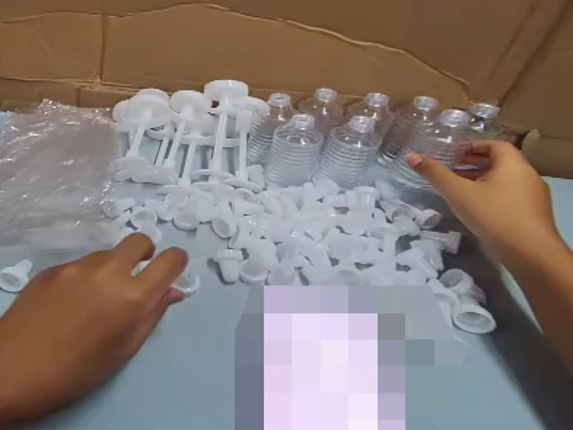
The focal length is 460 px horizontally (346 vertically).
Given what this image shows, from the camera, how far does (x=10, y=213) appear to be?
347 mm

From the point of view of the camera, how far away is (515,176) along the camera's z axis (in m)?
0.409

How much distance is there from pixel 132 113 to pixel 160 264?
262 millimetres

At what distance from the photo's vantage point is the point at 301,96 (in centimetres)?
50.3

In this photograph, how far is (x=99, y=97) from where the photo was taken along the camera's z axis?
0.492 metres

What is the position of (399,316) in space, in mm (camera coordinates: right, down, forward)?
(67, 82, 394)

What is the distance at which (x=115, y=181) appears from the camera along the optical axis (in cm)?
43.0

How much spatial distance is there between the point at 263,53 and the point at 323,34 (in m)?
0.063

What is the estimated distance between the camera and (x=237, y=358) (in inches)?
15.21

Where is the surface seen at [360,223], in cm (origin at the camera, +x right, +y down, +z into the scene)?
(5.7, 0.6, 45.0)

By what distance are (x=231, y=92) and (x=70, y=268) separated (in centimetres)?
29.7

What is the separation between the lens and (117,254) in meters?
0.274

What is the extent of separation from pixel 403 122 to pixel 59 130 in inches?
14.18

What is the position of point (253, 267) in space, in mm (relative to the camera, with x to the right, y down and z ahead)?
(-27, 51, 395)

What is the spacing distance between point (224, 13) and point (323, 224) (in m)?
0.280

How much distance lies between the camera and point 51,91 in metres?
0.480

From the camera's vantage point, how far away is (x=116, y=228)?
379mm
